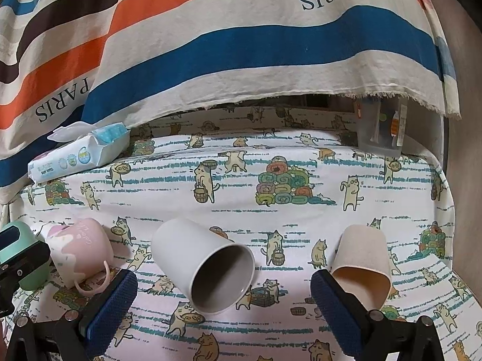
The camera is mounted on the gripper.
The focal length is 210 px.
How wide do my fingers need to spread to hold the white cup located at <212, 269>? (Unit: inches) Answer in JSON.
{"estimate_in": 2.7}
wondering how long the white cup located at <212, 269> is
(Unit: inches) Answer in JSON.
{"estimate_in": 5.0}
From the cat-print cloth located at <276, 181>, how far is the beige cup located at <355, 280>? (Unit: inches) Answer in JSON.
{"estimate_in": 6.7}
